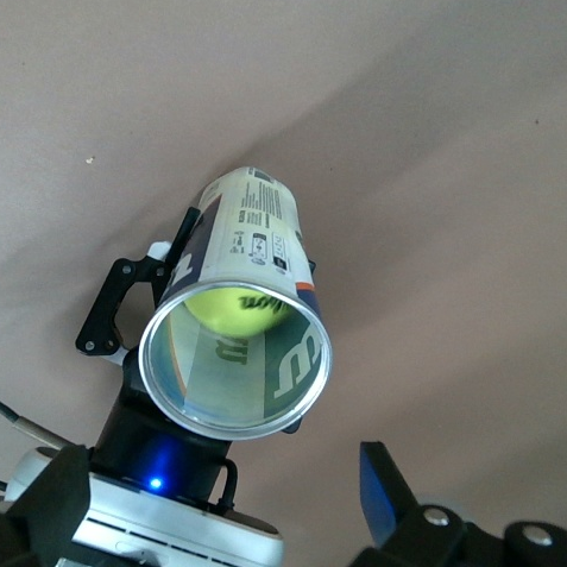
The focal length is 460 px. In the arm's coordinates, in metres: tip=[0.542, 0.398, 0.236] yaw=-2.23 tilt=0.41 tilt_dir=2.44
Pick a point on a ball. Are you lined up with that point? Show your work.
Ball: pixel (246, 304)
Going straight down, the gripper lands at: (235, 313)
Gap right in the image ≈ 0.006 m
Gap up in the image ≈ 0.005 m
Image right, in the arm's axes = (cos(yaw), sin(yaw)) = (cos(-2.23), sin(-2.23)) = (-0.612, -0.790)
Image up, in the arm's axes = (-sin(yaw), cos(yaw)) = (0.790, -0.612)
Move = gap right × image right + gap up × image up = 0.006 × (-0.612, -0.790) + 0.005 × (0.790, -0.612) = (0.000, -0.008) m
New position = tip + move = (0.542, 0.398) + (0.000, -0.008) = (0.542, 0.390) m
Length of the move = √(0.000² + (-0.008)²) = 0.008 m
Lined up (within 0.02 m)? 0.008 < 0.02, so yes
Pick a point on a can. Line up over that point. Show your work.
Can: pixel (227, 385)
Going straight down, the gripper lands at: (235, 313)
Gap right in the image ≈ -0.003 m
Gap up in the image ≈ -0.022 m
Image right, in the arm's axes = (cos(yaw), sin(yaw)) = (cos(-2.23), sin(-2.23)) = (-0.612, -0.790)
Image up, in the arm's axes = (-sin(yaw), cos(yaw)) = (0.790, -0.612)
Move = gap right × image right + gap up × image up = -0.003 × (-0.612, -0.790) + (-0.022) × (0.790, -0.612) = (-0.016, 0.016) m
New position = tip + move = (0.542, 0.398) + (-0.016, 0.016) = (0.526, 0.414) m
Length of the move = √((-0.016)² + 0.016²) = 0.023 m
Lined up before the move (within 0.02 m)? 0.023 ≥ 0.02, so no
